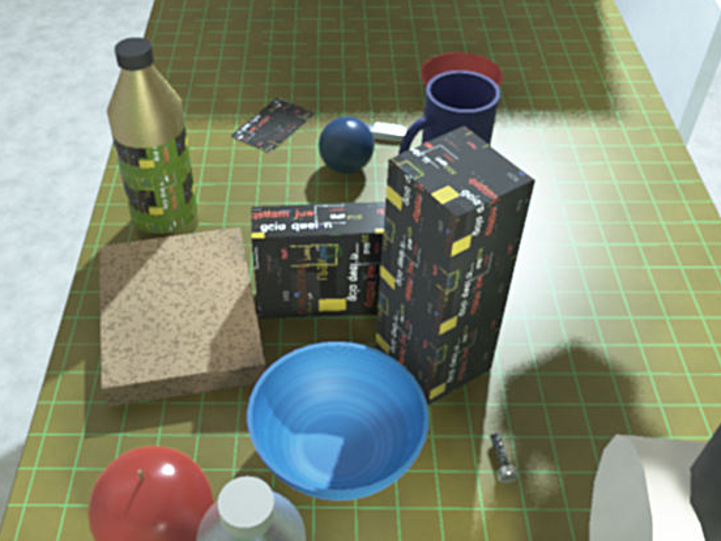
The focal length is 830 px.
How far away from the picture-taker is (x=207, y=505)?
1.730 ft

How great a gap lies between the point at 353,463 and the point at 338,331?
13.0 cm

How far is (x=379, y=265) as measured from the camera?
2.199ft

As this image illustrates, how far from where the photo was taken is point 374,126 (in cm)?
89.2

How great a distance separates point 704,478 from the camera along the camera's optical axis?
1.157ft

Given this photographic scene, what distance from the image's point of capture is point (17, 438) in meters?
1.688

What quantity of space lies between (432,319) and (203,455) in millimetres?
200

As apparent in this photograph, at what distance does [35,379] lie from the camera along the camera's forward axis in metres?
1.795

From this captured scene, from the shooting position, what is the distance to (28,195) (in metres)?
2.225

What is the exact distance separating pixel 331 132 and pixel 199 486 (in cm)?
40.2

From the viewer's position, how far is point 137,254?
2.369ft

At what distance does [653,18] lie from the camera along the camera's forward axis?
2.111 meters

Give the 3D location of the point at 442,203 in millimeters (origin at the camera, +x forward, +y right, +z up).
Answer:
(517, 50, 42)

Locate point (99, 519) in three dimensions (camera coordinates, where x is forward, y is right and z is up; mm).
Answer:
(506, -163, -156)

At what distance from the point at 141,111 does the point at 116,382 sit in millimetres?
221

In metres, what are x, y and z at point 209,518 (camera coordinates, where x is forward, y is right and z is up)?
(0.464, -0.086, -0.141)
